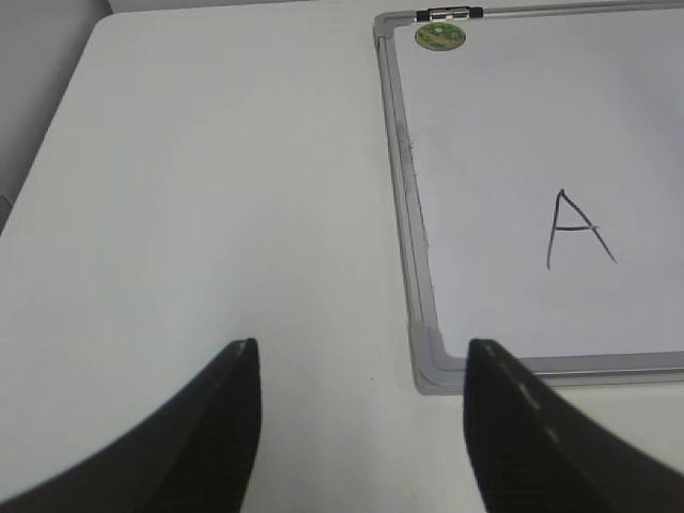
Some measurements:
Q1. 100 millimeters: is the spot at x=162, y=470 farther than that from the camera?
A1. no

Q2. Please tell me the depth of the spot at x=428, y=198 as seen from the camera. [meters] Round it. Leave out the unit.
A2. 0.44

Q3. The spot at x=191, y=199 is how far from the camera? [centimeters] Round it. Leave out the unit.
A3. 46

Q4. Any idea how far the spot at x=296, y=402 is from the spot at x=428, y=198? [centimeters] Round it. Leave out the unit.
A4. 20

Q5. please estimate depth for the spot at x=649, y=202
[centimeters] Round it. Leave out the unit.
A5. 43

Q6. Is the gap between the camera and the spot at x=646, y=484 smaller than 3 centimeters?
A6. no

